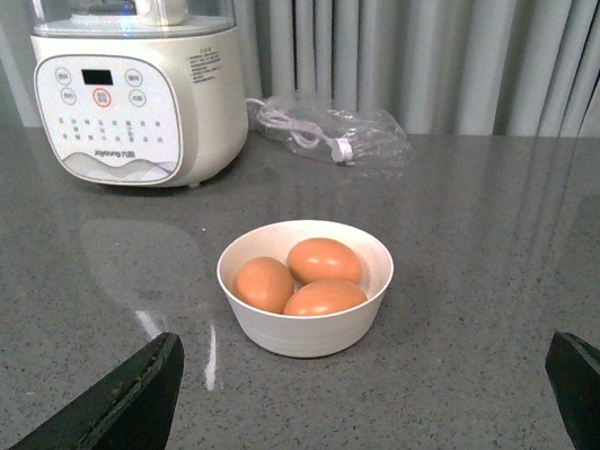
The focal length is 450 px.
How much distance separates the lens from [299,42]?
66.1 centimetres

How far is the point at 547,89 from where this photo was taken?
26.47 inches

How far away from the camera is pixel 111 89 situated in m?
0.45

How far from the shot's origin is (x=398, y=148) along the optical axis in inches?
23.43

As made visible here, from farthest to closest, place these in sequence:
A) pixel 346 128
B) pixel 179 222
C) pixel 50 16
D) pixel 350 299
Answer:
pixel 346 128, pixel 50 16, pixel 179 222, pixel 350 299

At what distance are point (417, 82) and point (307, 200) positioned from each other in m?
0.32

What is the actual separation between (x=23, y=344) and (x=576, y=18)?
0.75 meters

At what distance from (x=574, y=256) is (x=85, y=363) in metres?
0.40

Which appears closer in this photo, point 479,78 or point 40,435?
point 40,435

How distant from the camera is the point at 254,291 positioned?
0.946 ft

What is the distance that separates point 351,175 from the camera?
556mm

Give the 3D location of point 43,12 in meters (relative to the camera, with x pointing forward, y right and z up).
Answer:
(0.478, -0.262, 0.217)

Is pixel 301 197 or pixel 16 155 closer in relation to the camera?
pixel 301 197

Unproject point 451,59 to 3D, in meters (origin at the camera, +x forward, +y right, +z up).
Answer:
(0.677, 0.230, 0.251)

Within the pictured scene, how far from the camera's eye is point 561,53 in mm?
646

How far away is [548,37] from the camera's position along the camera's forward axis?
2.074ft

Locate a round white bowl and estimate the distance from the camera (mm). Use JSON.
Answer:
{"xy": [306, 332], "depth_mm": 265}

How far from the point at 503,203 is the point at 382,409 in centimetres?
31.9
